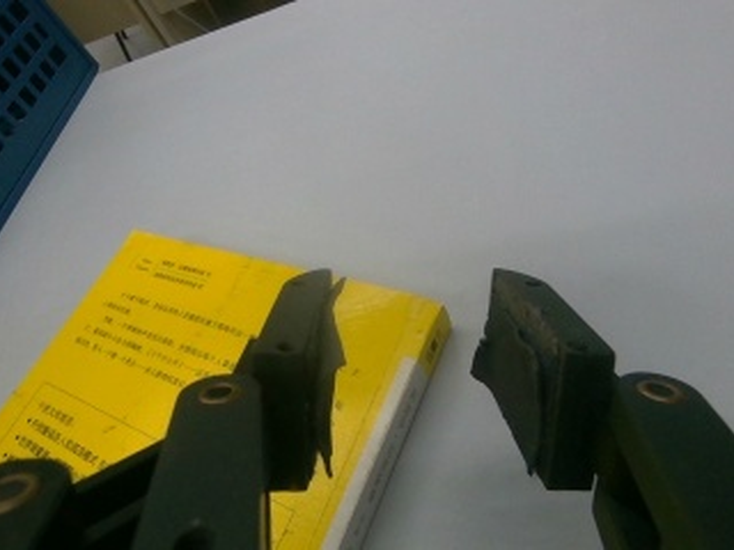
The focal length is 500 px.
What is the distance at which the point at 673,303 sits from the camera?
0.143m

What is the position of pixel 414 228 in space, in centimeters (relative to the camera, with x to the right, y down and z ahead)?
(1.8, -1.8, 19.4)

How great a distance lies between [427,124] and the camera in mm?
228

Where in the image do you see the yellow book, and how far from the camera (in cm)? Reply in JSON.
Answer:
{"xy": [166, 344], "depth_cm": 17.5}

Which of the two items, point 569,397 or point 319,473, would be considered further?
point 319,473

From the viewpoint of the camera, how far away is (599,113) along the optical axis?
196 mm

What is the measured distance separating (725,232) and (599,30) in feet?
0.410

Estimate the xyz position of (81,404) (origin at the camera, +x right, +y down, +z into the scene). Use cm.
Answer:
(-9.9, 4.5, 17.2)

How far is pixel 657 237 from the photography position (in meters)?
0.157

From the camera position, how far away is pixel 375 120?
0.797 ft

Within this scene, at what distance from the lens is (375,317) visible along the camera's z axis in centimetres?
15.5

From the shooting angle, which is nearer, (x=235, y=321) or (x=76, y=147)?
(x=235, y=321)

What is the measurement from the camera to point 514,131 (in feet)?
0.676

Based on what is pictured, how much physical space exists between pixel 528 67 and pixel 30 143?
0.332m

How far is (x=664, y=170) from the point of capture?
6.71 inches

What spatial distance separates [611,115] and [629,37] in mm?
51

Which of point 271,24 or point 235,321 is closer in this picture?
point 235,321

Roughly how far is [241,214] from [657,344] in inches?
6.97
